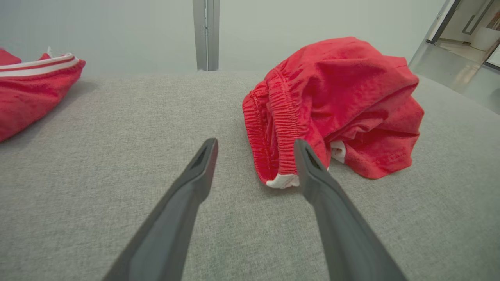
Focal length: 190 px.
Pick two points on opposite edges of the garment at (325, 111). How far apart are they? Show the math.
Real span ≈ 17.2 cm
Endpoints: (245, 121), (416, 101)
Apparent span = √((416 - 245)² + (121 - 101)²) = 172 px
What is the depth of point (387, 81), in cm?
13.2
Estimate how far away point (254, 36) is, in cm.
63.7
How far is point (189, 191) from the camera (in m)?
0.073
